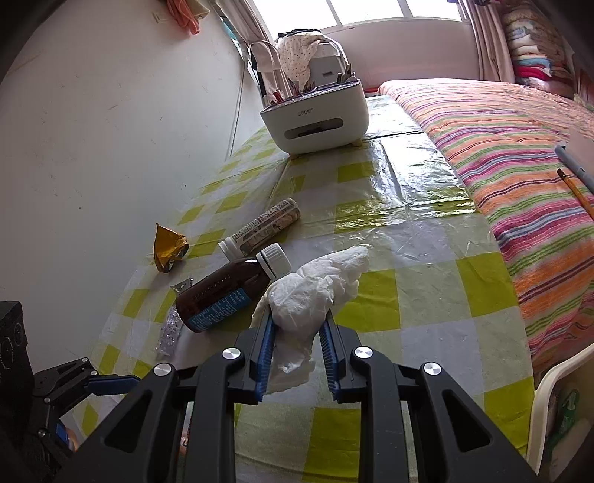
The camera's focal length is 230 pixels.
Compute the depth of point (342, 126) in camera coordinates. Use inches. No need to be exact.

Maybe 14 in.

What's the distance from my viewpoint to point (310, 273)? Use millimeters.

Depth: 119 mm.

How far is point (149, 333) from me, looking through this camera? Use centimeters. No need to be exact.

Its depth is about 24 cm.

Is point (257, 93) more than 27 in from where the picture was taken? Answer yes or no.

Yes

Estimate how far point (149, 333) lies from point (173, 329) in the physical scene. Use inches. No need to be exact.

It comes to 2 in.

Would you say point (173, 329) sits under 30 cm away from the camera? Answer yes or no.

Yes

